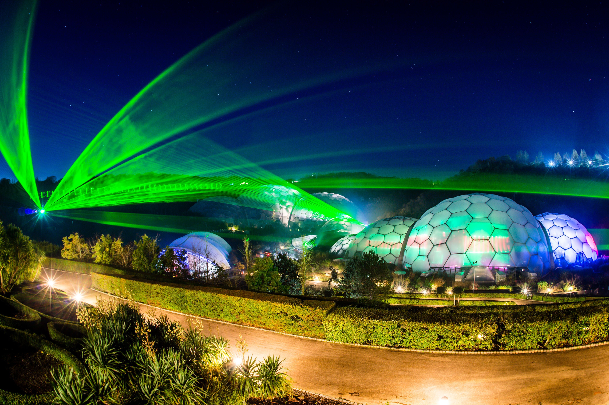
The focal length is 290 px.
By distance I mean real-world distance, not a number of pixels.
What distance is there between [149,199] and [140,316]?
152 feet

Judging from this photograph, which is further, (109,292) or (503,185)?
(503,185)

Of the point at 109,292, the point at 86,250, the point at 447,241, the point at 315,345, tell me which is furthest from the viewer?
the point at 86,250

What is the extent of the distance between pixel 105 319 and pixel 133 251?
16630 millimetres

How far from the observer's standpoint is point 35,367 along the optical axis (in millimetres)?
6605

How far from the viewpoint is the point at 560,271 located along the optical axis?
17594 mm

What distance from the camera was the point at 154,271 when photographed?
17.9 meters

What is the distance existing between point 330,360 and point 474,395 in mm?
3348

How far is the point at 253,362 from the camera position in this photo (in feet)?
19.7

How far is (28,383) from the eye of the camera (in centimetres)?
604

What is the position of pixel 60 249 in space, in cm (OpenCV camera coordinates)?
(-2236, 433, 2691)

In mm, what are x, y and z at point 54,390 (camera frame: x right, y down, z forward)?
(-3972, 2988, 4660)

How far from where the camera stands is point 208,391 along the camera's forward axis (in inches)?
205

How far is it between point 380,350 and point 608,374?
5144mm

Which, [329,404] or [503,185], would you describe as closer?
[329,404]

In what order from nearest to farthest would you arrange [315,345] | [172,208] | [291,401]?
[291,401] → [315,345] → [172,208]

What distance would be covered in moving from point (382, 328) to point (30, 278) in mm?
17900

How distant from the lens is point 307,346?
8844 mm

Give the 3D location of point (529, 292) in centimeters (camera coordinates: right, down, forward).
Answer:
(1162, 468, 1517)

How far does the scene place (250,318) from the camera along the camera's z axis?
10.5 metres

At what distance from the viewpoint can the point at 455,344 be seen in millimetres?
8125

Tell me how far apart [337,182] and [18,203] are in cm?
6307

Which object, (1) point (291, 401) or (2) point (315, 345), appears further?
(2) point (315, 345)
